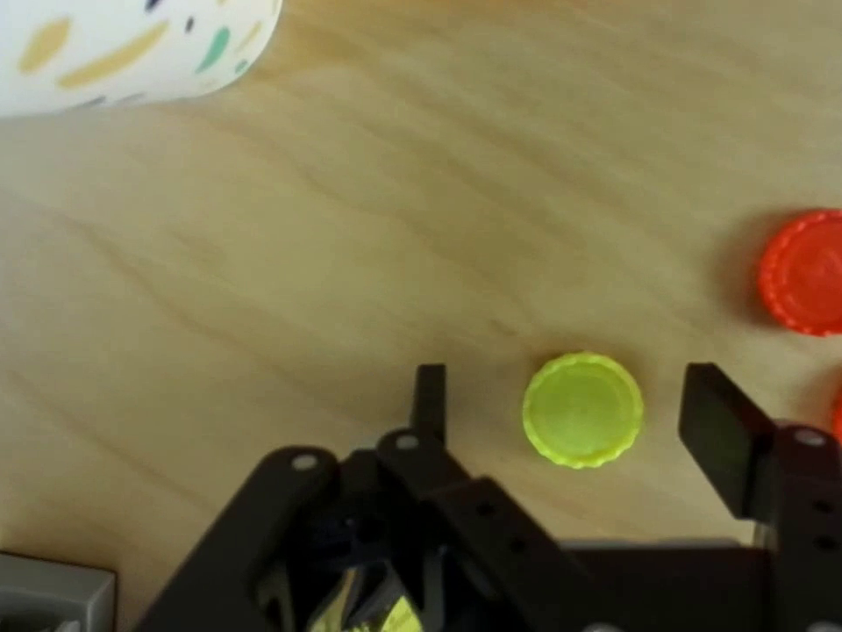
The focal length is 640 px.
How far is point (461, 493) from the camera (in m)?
0.098
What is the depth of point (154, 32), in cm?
9.5
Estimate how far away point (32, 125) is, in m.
0.164
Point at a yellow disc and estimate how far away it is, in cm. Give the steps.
Position in the image: (584, 411)
Opposite edges: (521, 410), (643, 410)
Apparent span = 643 - 521 = 122 px
Real span ≈ 3.2 cm
Depth = focal length × real span / apparent span = 640 × 3.2 / 122 = 16.8 cm
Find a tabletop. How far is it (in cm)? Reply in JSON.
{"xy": [281, 263], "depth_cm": 16.9}
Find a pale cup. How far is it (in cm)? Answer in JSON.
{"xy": [104, 53], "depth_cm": 8.6}
